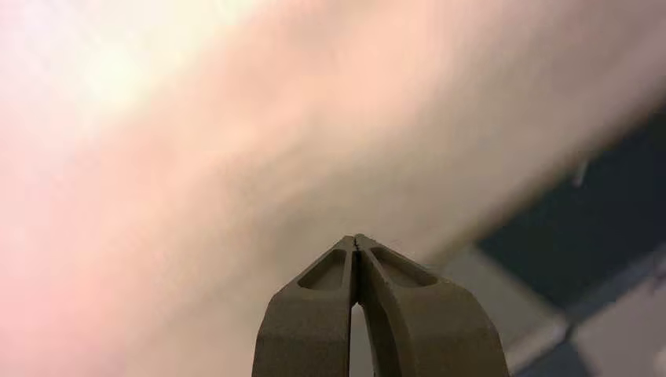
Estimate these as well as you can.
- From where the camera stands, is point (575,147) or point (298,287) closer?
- Looking at point (575,147) and point (298,287), what sits nearer the lens is point (298,287).
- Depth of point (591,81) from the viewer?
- Measured from the camera, point (591,81) is 20 centimeters away.
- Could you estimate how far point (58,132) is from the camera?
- Point (58,132) has a depth from the camera of 18 centimeters.
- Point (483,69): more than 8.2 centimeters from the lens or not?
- yes
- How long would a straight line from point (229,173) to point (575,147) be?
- Going straight from point (229,173) to point (575,147) covers 21 centimeters.
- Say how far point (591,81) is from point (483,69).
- From point (591,81) to point (483,69) it is 7 centimeters.
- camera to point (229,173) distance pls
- In camera coordinates, point (229,173) has a depth of 20 centimeters.
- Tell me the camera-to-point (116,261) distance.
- Along the camera's viewing axis, point (116,261) is 20 centimeters out.
